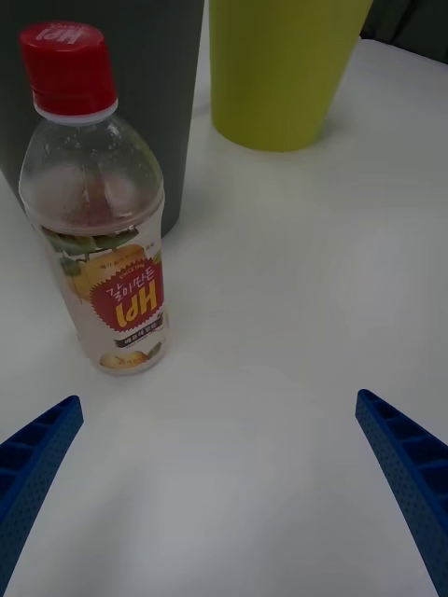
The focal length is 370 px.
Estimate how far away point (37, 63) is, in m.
0.127
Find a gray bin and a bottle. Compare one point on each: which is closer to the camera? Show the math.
Gray bin: pixel (158, 56), depth ≈ 22.2 cm
Bottle: pixel (99, 215), depth ≈ 16.2 cm
Compare the depths: 16.2 < 22.2
Closer to the camera: bottle
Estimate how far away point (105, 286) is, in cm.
19.5
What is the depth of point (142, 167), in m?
0.168
